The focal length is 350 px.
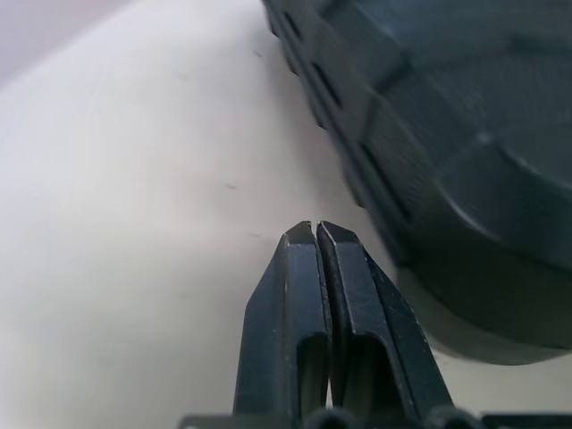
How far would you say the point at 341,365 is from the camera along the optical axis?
6.3cm

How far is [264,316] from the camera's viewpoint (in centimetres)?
6.3

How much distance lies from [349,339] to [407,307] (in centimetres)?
1.5

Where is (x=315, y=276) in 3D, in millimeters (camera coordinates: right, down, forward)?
(6, 12, 68)

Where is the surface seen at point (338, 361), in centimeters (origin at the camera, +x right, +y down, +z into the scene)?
(0.9, 2.6, 6.3)

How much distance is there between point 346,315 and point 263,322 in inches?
0.58

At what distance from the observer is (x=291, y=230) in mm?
82

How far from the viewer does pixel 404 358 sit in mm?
58

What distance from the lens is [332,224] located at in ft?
0.279

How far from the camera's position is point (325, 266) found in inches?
2.89

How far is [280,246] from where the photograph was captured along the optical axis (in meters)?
0.078

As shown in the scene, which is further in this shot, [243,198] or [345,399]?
[243,198]

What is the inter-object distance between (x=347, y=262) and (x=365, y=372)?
2.1cm

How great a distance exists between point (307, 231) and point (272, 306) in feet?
0.073

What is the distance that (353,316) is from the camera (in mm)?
62

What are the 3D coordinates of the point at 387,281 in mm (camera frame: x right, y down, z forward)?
(20, 14, 71)

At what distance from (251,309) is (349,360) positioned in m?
0.020

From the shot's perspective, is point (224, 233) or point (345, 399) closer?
point (345, 399)

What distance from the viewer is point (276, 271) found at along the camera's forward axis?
0.072 meters
